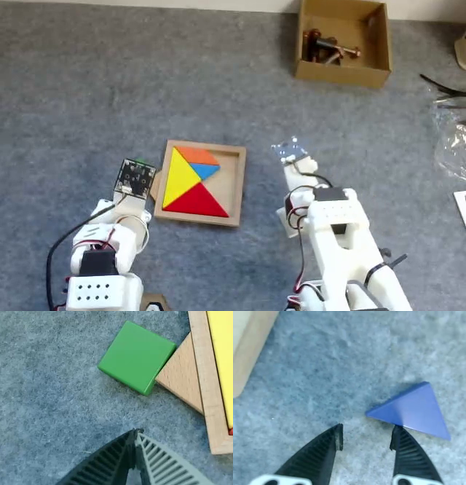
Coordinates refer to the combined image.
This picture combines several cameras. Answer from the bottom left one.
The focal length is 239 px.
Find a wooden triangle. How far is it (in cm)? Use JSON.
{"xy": [183, 377], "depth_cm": 13.7}
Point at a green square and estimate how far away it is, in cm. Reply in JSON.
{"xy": [137, 357], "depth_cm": 14.5}
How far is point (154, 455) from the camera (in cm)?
10.9
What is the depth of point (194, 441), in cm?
13.9
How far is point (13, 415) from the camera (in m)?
0.17
